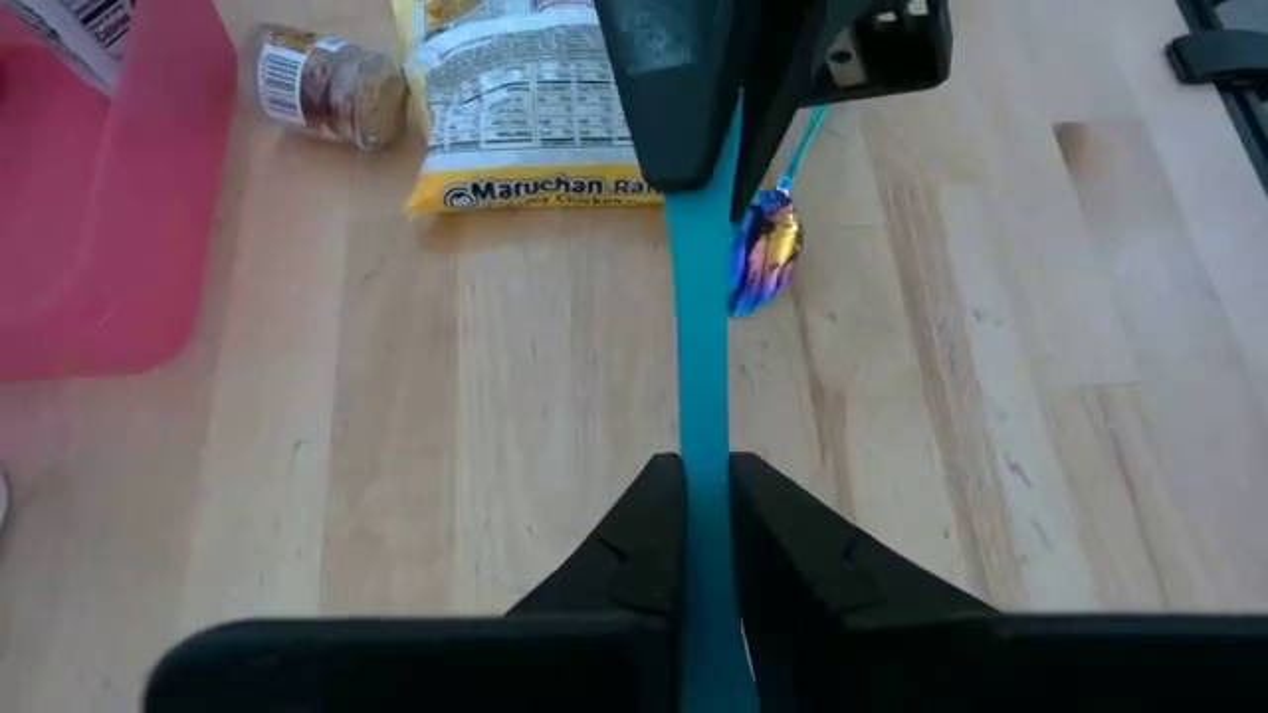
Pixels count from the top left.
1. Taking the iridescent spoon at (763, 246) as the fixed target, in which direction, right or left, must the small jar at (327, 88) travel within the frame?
Right
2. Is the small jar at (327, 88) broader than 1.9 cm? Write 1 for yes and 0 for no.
1
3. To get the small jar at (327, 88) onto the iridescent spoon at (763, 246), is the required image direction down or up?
Down
